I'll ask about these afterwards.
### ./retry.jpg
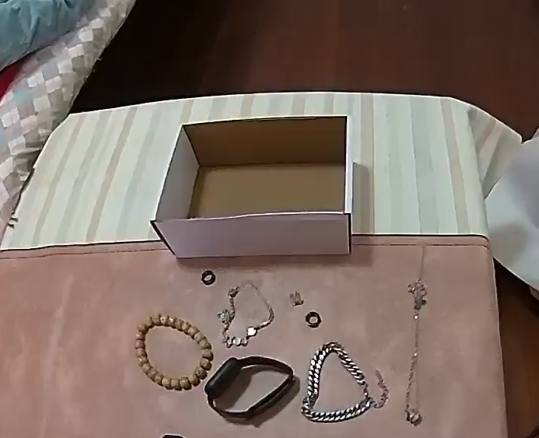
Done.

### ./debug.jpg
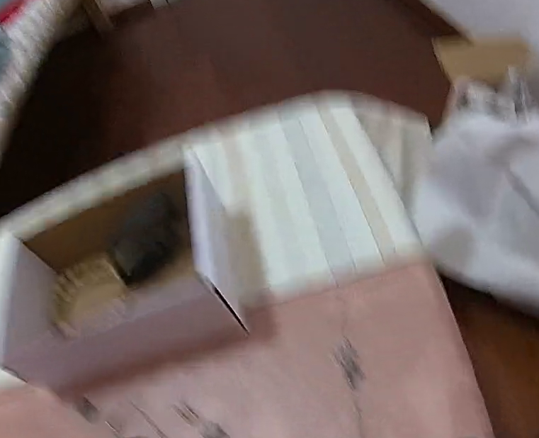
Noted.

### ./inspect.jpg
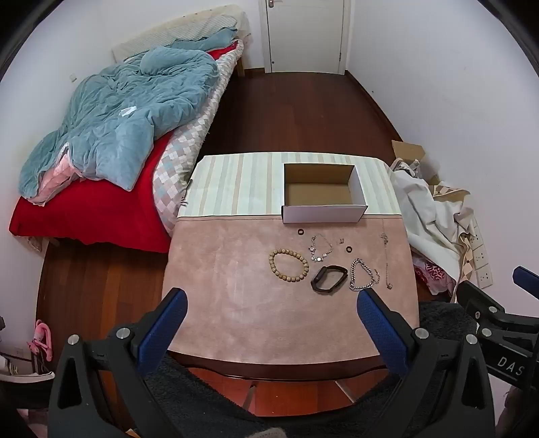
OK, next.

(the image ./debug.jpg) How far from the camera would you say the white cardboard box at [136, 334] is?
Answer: Around 27.1 centimetres.
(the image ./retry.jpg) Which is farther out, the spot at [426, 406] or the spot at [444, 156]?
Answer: the spot at [444, 156]
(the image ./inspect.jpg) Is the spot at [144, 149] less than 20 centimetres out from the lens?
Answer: no
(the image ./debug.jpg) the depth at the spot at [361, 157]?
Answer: Approximately 37.7 centimetres.
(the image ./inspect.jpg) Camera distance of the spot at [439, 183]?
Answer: Looks like 79.4 centimetres.
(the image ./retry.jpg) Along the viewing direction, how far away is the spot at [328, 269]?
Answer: 45.5 centimetres.
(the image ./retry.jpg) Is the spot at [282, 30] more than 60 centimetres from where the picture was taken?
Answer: yes
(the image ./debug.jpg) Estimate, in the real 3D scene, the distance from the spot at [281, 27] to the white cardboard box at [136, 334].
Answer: Roughly 148.8 centimetres.
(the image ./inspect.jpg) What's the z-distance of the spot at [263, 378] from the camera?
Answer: 31.9 centimetres, roughly.
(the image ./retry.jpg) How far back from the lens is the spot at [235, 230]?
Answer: Depth: 43.9 centimetres.
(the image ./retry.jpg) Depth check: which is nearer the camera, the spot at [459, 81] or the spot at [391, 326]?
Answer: The spot at [391, 326] is nearer the lens.
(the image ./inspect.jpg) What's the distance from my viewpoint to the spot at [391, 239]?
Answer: I'd estimate 43.4 centimetres.
